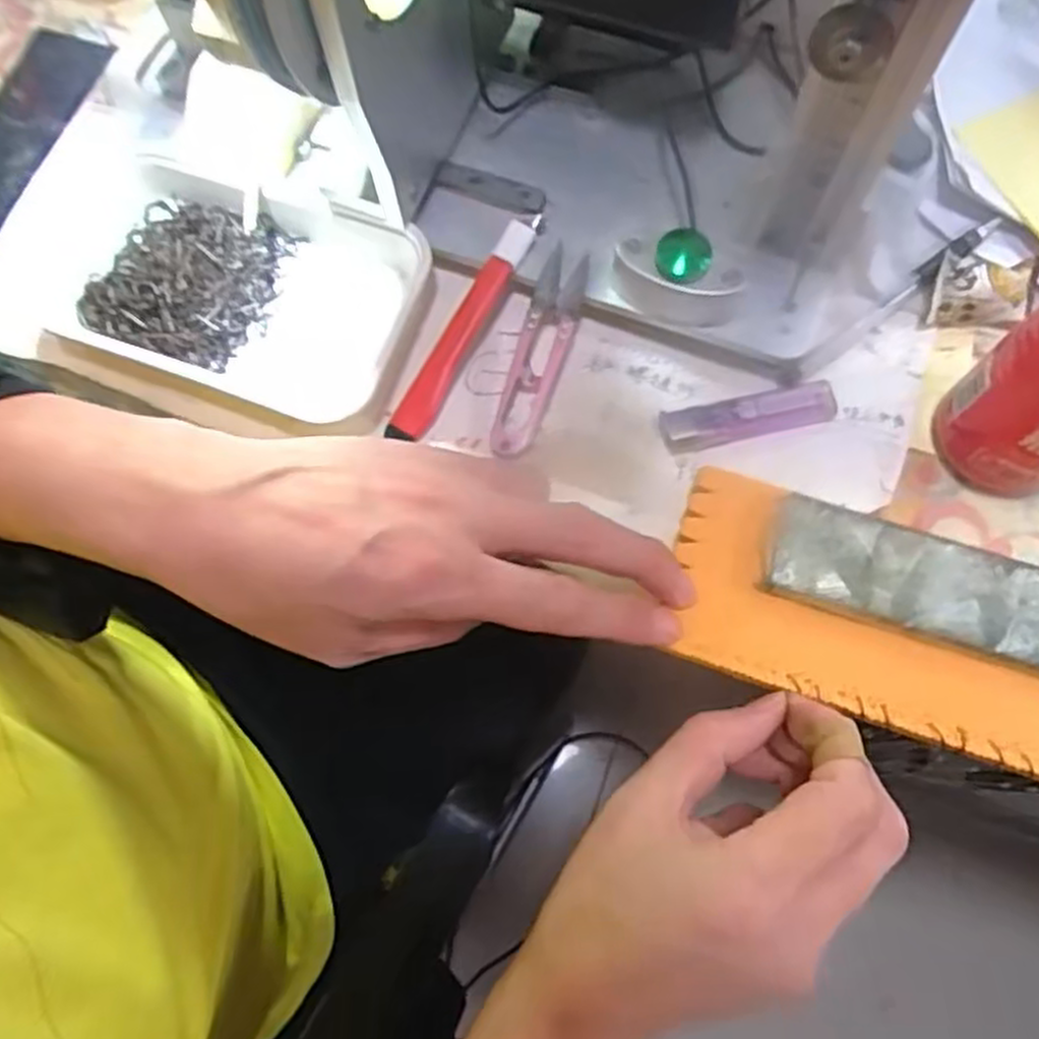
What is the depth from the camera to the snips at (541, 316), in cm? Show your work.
Opposite edges: (585, 252), (516, 457)
Physical span parallel to the image plane ≈ 10.2 cm
Apparent span = √((585 - 516)² + (457 - 252)²) = 216 px
Focal length ≈ 800 px
Depth = focal length · physical span / apparent span = 800 · 10.2 / 216 = 37.8 cm
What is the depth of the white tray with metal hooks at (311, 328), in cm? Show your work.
Opposite edges: (41, 224), (428, 288)
Physical span parallel to the image plane ≈ 19.1 cm
Apparent span = √((428 - 41)² + (288 - 224)²) = 392 px
Depth = focal length · physical span / apparent span = 800 · 19.1 / 392 = 39.0 cm
